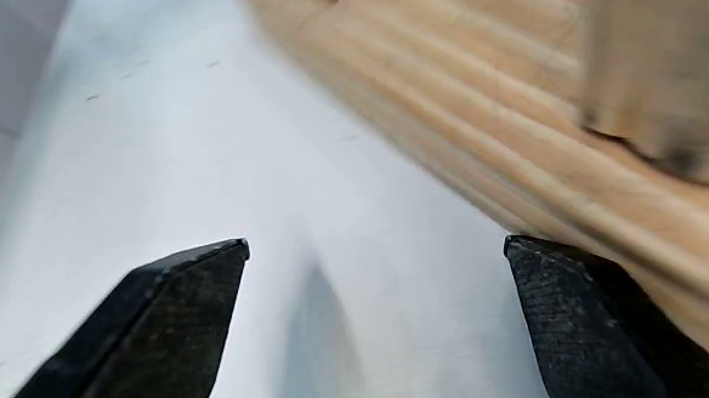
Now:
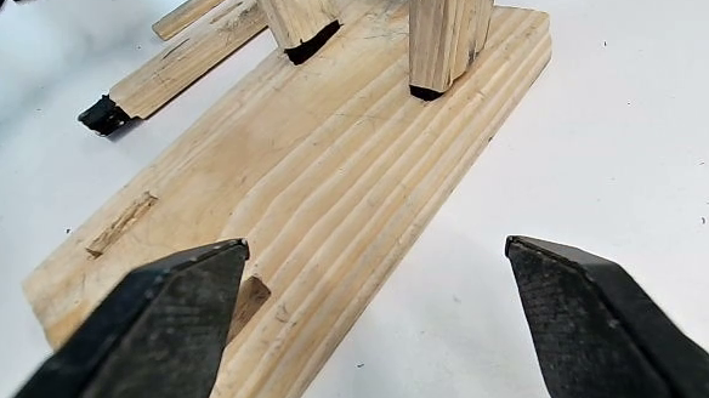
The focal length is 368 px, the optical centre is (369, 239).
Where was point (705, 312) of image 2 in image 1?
out of view
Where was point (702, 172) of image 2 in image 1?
out of view
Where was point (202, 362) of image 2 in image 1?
on the gripper
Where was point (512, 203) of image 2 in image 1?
out of view
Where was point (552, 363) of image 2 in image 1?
on the gripper
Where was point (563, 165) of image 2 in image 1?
out of view
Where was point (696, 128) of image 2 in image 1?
out of view
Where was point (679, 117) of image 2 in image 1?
out of view
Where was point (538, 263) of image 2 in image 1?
on the gripper
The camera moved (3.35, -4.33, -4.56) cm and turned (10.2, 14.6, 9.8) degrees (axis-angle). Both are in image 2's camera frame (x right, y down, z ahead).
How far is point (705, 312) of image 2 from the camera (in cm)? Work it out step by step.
In image 1: out of view, so can't triangulate
Depth by eye ≈ 11.2 cm
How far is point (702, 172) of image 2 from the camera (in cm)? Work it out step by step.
In image 1: out of view, so can't triangulate
Depth by eye ≈ 13.5 cm
